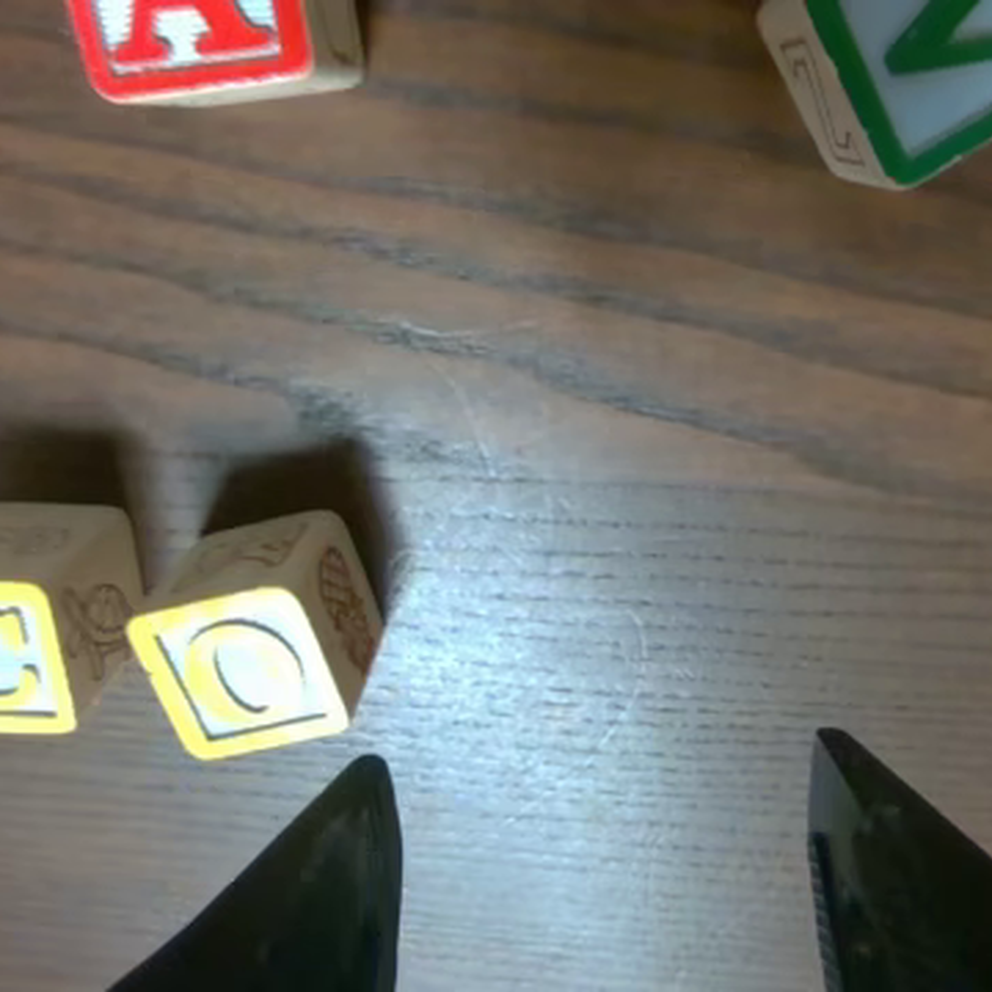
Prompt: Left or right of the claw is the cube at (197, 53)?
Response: Left

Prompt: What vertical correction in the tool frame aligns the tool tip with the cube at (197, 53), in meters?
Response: 0.075 meters up

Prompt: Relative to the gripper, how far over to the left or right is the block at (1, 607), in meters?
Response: 0.093 meters to the left

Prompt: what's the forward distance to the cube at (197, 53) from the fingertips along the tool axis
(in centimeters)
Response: 5.3 centimeters

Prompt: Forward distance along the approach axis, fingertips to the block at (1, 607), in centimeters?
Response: 5.0 centimeters

